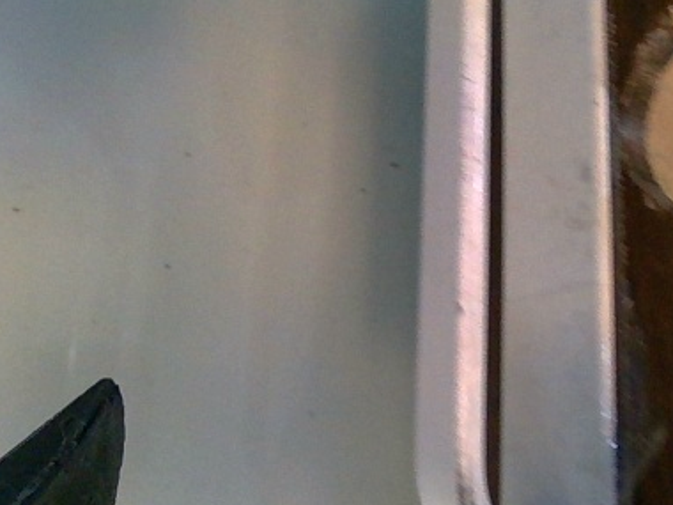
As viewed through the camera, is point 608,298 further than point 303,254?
No

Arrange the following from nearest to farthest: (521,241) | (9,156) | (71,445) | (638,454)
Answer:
(71,445) < (638,454) < (521,241) < (9,156)

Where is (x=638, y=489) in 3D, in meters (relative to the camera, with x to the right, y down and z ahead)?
(0.058, 0.046, 0.134)

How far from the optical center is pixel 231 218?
0.960ft

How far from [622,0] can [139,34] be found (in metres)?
0.196

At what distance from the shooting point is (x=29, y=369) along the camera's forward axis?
0.244 meters

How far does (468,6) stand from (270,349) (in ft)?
0.582

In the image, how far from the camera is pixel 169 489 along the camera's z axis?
262 mm

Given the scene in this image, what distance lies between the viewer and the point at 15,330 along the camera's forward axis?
244 millimetres

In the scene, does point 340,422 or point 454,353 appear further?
point 340,422

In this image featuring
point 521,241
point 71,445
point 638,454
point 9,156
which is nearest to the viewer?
point 71,445

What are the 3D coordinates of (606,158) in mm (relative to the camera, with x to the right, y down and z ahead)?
(58, -20, 149)

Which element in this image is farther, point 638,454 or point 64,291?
point 64,291

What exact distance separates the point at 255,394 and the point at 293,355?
0.023 metres

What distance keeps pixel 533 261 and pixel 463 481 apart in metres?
0.055

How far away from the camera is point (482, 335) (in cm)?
13.8

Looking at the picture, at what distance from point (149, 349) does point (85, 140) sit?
0.082 m

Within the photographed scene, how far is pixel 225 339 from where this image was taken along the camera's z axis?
0.931 ft

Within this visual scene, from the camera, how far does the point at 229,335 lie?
28.4 cm

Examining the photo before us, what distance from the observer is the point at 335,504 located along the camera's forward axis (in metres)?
0.300

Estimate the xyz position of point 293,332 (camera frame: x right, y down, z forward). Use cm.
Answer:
(-1.8, 3.4, 30.0)

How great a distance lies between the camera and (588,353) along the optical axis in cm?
14.4

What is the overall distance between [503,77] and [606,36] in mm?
27
